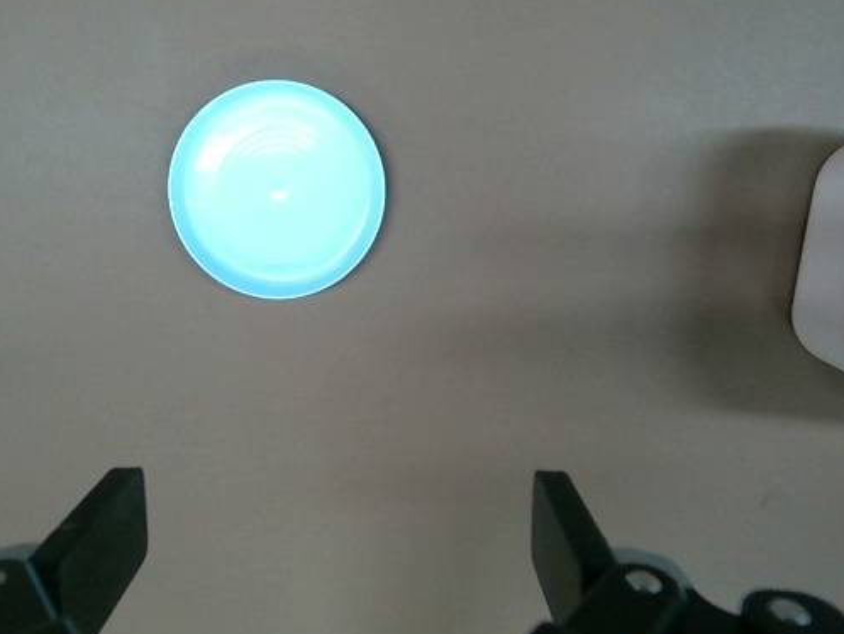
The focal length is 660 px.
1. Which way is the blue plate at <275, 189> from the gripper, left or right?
left
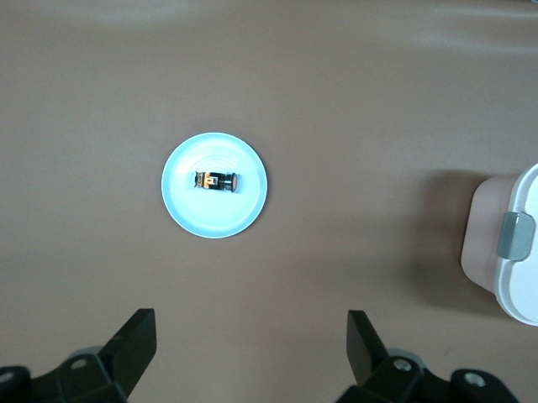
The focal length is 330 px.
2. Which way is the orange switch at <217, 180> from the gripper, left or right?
left
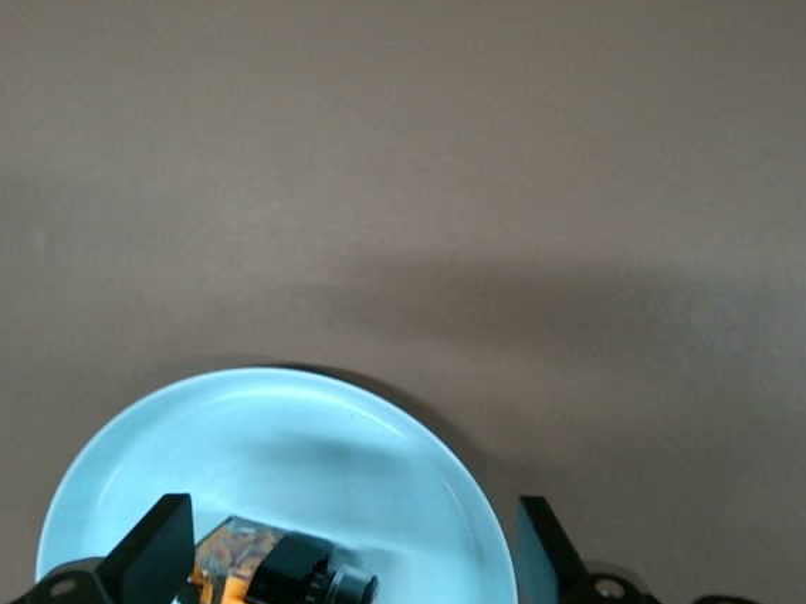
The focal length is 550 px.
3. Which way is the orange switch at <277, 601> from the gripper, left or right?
left
